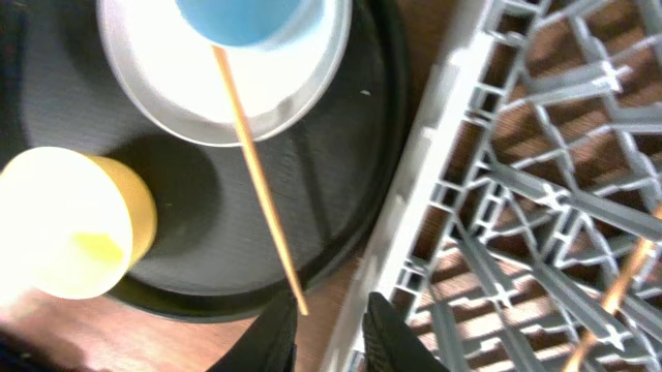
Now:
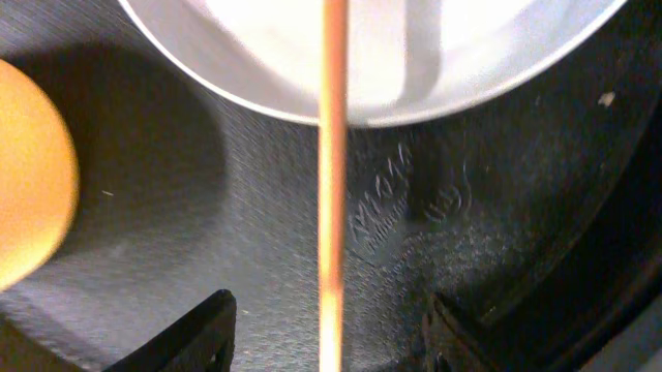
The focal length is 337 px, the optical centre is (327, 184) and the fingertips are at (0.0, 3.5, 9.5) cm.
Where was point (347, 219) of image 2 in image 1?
[274, 181]
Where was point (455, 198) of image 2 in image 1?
[318, 155]
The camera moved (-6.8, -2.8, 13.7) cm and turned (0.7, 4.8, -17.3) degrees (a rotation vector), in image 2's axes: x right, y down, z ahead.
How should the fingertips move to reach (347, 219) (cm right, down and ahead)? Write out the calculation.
Same point in image 1: (274, 181)
Lens distortion: small
Without the rotation = (274, 181) rotated by (-0.7, -4.8, 17.3) degrees = (248, 165)
Parallax in x = 248 - 347 = -99 px
Pixels from centre = 248 - 327 = -79 px
Depth = (focal length * move right - pixels from centre * move ahead) / parallax = (337 * (-6.8) - (-79) * 13.7) / (-99) = (-2291.6 - (-1082.3)) / (-99) = -1209.3 / (-99) = 12.2 cm
Right of the camera = (x - centre x) * depth / focal length = (347 - 327) * 12.2 / 337 = 0.7 cm
Down from the camera = (y - centre y) * depth / focal length = (219 - 184) * 12.2 / 337 = 1.3 cm
Offset = (right, down, depth) - fingertips = (0.7, 1.3, 12.2) - (0.0, 3.5, 9.5) = (0.7, -2.2, 2.7) cm
Would closing now pinch that exact spot? no
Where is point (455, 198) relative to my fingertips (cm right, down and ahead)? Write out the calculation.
Same point in image 1: (318, 155)
Lens distortion: small
Without the rotation = (318, 155) rotated by (-0.7, -4.8, 17.3) degrees = (299, 153)
Parallax in x = 299 - 455 = -156 px
Pixels from centre = 299 - 327 = -28 px
Depth = (focal length * move right - pixels from centre * move ahead) / parallax = (337 * (-6.8) - (-28) * 13.7) / (-156) = (-2291.6 - (-383.6)) / (-156) = -1908 / (-156) = 12.2 cm
Right of the camera = (x - centre x) * depth / focal length = (455 - 327) * 12.2 / 337 = 4.6 cm
Down from the camera = (y - centre y) * depth / focal length = (198 - 184) * 12.2 / 337 = 0.5 cm
Offset = (right, down, depth) - fingertips = (4.6, 0.5, 12.2) - (0.0, 3.5, 9.5) = (4.6, -3.0, 2.7) cm
Would closing now pinch that exact spot? no
